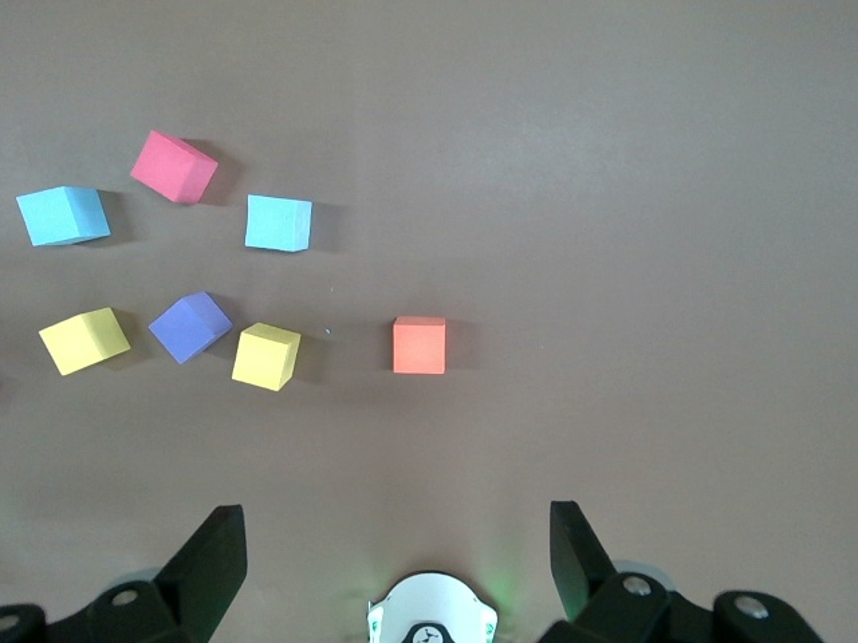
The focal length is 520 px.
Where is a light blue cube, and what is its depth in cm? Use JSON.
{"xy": [63, 215], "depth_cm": 60.6}
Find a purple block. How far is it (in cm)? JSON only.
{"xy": [192, 324], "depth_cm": 62.9}
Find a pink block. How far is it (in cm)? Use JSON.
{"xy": [174, 168], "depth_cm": 59.3}
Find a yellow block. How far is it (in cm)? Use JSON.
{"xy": [78, 342], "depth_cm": 63.2}
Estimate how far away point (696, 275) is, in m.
0.652
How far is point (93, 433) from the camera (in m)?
0.727
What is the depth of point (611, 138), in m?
0.623
